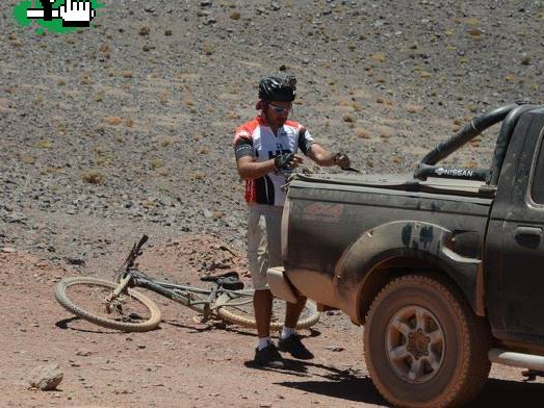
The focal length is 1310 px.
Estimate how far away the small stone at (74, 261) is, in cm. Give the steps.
Opposite edges: (65, 260), (85, 261)
Physical size: about 19.1 cm
Size in pixels = sqrt((85 - 65)^2 + (261 - 260)^2) = 20 px
Distance from the camera = focal length * physical size / size in pixels = 1310 * 19.1 / 20 = 1251.1 cm
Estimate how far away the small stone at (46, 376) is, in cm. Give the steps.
Opposite edges: (28, 377), (63, 377)
Physical size: about 20.2 cm
Size in pixels = 63 - 28 = 35 px
Distance from the camera = focal length * physical size / size in pixels = 1310 * 20.2 / 35 = 756.1 cm
